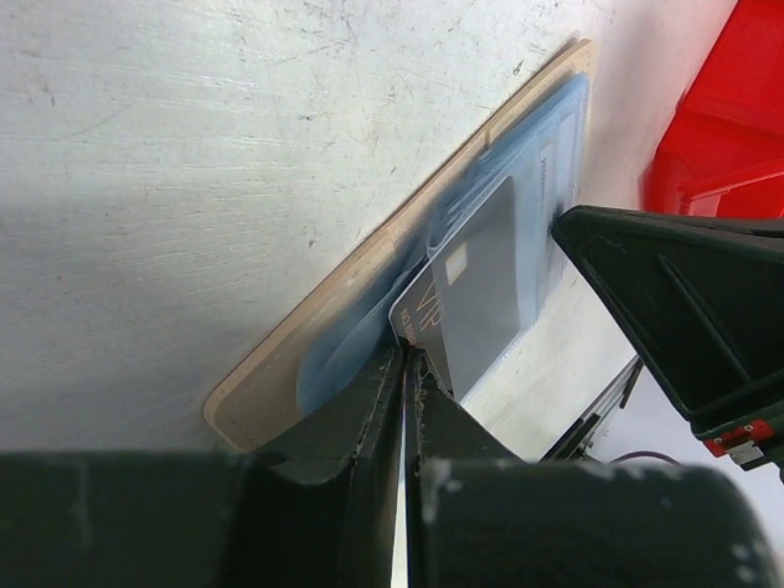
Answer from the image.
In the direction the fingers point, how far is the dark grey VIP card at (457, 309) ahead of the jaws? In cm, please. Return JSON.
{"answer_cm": 2.6}
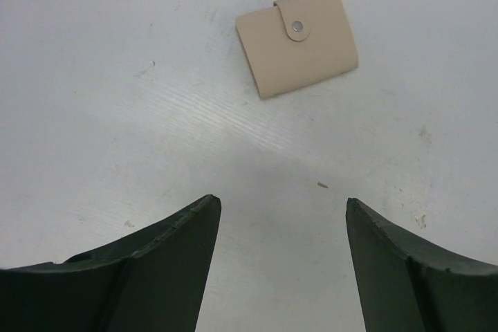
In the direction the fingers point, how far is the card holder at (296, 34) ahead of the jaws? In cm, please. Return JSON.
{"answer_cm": 19.4}
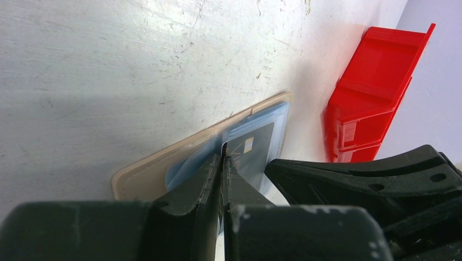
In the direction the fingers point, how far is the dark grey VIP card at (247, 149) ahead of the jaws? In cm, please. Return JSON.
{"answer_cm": 2.2}
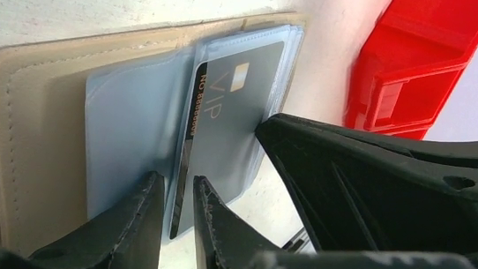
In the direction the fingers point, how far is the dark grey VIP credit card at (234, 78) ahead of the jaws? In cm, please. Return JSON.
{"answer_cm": 2.9}
